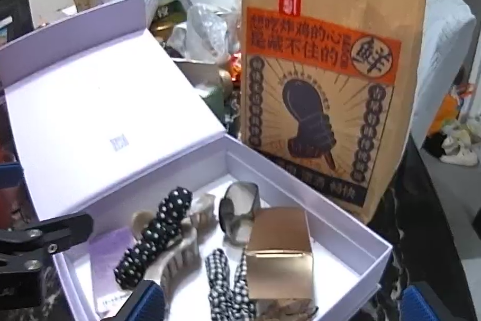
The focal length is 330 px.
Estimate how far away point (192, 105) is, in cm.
35.6
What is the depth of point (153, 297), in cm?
9.7
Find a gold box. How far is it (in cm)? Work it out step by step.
Pixel: (280, 260)
Endpoints: (245, 253), (311, 253)
Apparent size = 311 - 245 = 66 px
Actual size ≈ 4.3 cm
Depth = focal length × actual size / apparent size = 330 × 4.3 / 66 = 21.5 cm
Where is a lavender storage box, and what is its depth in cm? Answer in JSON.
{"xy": [109, 124], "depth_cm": 31.2}
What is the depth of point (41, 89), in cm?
30.4
